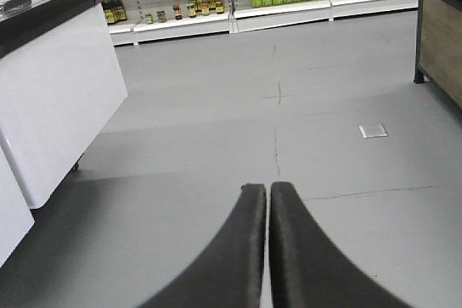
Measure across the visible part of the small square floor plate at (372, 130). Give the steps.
Real size: about 11.2 cm
Edge pixels: (361, 132), (384, 129)
Size in the image = sqrt((384 - 361)^2 + (132 - 129)^2) = 23 px
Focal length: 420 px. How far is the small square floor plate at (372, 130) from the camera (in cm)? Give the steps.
Distance from the camera = focal length * real size / size in the image = 420 * 11.2 / 23 = 204.5 cm
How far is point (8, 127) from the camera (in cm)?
110.9
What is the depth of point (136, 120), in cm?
244.1
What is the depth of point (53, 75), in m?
1.342
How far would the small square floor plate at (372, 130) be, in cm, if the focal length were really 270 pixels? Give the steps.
Distance from the camera = focal length * real size / size in the image = 270 * 11.2 / 23 = 131.5 cm
